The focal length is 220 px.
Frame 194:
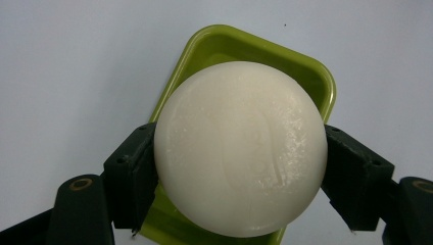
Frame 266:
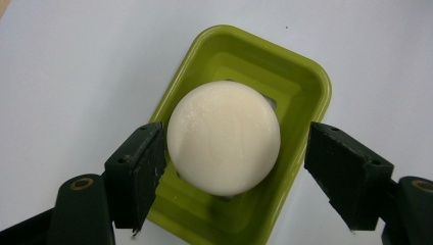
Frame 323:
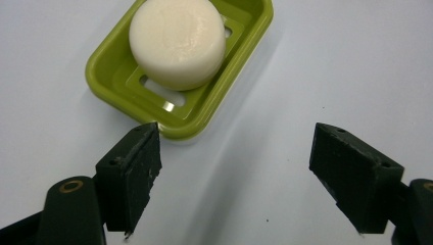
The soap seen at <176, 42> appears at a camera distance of 14.2 cm.
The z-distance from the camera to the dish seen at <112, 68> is 16.1 cm.
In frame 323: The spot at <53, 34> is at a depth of 20.0 cm.
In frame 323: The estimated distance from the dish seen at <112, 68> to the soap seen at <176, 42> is 5.6 cm.
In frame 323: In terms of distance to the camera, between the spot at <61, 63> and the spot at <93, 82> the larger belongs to the spot at <61, 63>.
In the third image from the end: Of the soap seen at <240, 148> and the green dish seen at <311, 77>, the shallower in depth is the soap.
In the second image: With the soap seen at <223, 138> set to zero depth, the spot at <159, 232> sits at 3.5 cm.
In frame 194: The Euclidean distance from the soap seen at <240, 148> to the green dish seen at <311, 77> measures 8.8 cm.
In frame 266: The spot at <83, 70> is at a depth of 18.6 cm.
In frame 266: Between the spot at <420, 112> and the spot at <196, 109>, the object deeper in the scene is the spot at <420, 112>.
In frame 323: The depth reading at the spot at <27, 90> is 18.6 cm.
